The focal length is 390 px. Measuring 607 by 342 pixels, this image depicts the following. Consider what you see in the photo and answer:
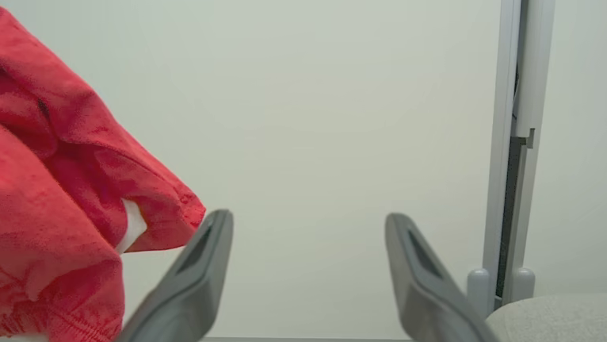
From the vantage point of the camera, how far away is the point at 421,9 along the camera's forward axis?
61.7 centimetres

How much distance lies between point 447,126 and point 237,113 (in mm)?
362

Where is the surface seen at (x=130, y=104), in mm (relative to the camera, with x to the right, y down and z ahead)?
(-315, -119, 717)

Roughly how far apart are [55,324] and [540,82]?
0.697m

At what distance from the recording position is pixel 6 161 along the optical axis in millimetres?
140

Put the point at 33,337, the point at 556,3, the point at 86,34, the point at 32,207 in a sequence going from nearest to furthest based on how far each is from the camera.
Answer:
the point at 32,207 < the point at 33,337 < the point at 556,3 < the point at 86,34

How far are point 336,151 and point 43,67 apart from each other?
55.9 cm

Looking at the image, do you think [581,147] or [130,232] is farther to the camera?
[581,147]

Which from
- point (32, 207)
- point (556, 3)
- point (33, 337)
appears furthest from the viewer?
point (556, 3)

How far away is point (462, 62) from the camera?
62.8cm

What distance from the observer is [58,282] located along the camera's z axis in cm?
15.5

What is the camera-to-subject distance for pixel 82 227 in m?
0.152

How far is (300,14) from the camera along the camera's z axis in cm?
64.3

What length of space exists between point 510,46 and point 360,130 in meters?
0.268

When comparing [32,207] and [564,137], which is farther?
[564,137]

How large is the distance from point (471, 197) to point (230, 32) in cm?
50.3

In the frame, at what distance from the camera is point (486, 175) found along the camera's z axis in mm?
667

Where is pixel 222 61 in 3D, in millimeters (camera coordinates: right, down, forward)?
(-139, -184, 677)

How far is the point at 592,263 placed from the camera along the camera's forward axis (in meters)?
0.678

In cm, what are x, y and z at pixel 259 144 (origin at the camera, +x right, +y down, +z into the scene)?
(-8.1, -4.6, 70.5)

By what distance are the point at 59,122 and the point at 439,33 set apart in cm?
59.1

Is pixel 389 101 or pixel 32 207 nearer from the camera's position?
pixel 32 207

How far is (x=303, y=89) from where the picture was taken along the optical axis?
0.671 metres
